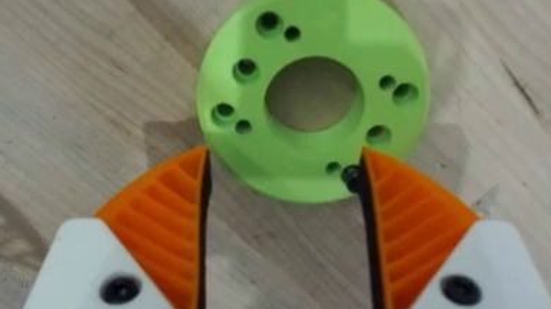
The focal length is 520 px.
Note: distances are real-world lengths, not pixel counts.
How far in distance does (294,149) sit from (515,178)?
0.347ft

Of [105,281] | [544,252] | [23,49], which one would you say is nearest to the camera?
[105,281]

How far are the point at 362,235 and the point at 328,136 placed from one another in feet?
0.196

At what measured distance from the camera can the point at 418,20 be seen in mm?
204

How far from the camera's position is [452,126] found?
223 millimetres

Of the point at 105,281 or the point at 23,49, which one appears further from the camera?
the point at 23,49

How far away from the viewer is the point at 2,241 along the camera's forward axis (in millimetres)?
246

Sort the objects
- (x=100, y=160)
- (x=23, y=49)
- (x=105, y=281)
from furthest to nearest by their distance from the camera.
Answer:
1. (x=100, y=160)
2. (x=23, y=49)
3. (x=105, y=281)

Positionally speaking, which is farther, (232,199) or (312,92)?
(232,199)

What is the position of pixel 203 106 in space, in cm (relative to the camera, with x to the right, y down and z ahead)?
(-2.7, -1.8, 19.7)

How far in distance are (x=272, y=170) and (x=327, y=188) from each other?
2.4 centimetres

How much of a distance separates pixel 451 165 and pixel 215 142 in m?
0.105

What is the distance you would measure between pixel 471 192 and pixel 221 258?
12.0 cm

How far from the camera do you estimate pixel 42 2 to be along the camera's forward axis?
7.82 inches

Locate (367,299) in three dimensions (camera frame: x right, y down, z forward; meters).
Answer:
(0.046, 0.073, 0.263)

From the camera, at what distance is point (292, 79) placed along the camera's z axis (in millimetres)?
211

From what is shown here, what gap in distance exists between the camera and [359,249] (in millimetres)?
250

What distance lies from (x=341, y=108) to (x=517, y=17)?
0.077 meters

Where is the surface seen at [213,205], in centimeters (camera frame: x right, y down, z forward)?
(-2.8, 2.3, 23.8)

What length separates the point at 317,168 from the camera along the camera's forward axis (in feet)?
0.685

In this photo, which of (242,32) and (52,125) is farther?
(52,125)

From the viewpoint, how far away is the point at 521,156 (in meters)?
0.230

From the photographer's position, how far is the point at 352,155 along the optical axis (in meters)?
0.207
